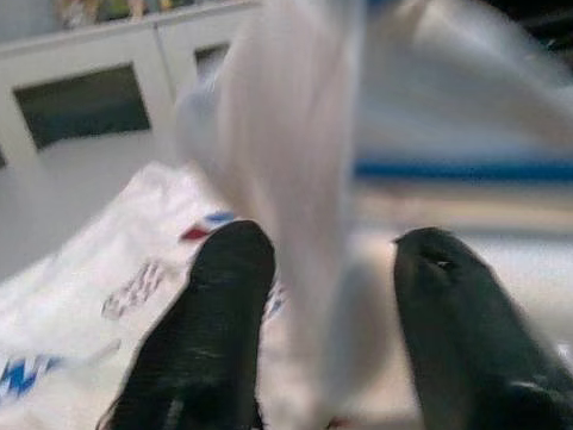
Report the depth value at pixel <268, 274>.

3.6 inches

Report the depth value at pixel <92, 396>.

9.1 inches

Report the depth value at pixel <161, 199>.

19.5 inches

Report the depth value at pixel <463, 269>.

3.0 inches

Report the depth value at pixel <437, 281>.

3.1 inches

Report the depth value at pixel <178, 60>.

42.0 inches

